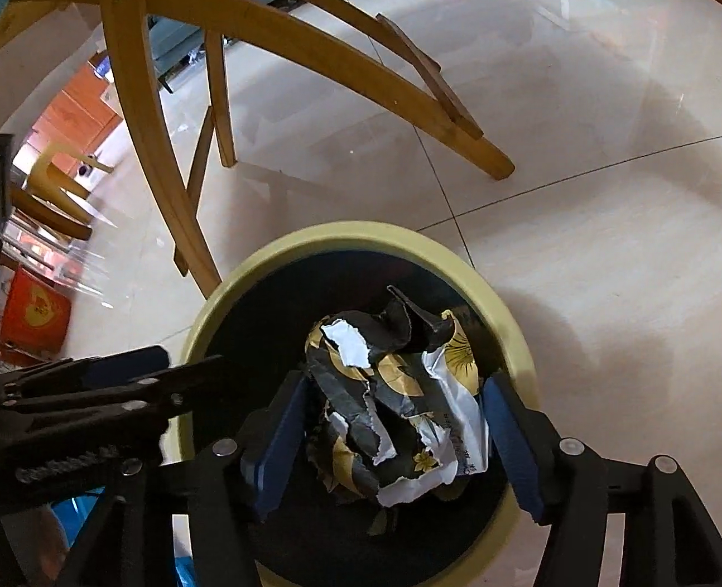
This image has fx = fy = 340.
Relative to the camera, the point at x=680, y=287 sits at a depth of 29.4cm.
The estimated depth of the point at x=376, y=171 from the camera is 54.1cm.
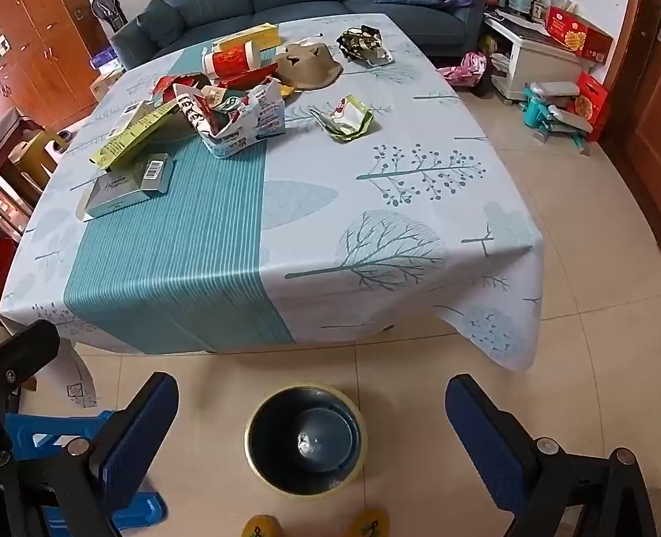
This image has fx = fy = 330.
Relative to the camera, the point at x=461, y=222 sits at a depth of 25.5cm.
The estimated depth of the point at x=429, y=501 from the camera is 63.9cm.
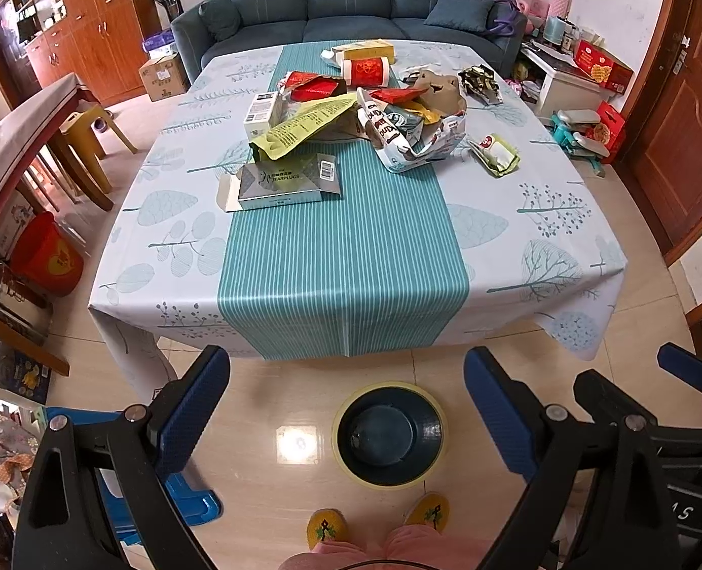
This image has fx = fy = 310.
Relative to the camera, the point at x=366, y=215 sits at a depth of 30.5cm.
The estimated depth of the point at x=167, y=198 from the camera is 32.3cm.
